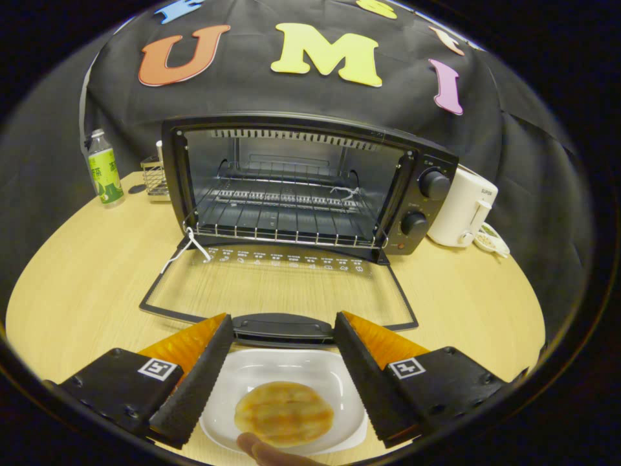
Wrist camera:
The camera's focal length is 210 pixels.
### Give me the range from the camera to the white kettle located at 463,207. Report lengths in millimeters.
293 mm

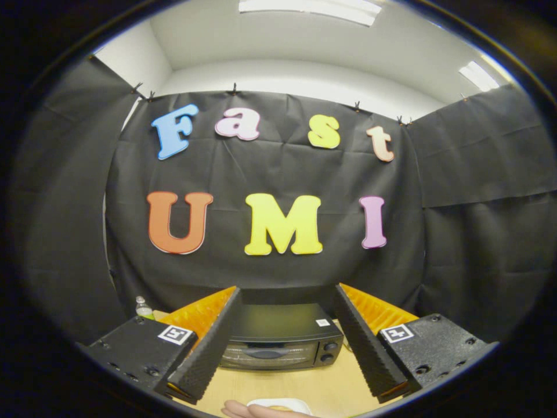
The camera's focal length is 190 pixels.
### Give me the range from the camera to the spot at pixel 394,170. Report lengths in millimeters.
1008 mm

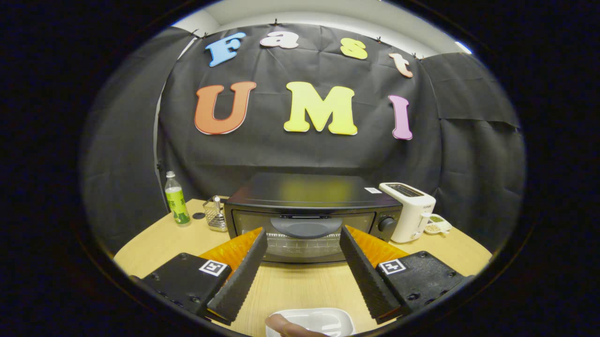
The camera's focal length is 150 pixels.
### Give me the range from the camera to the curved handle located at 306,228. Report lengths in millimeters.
225 mm

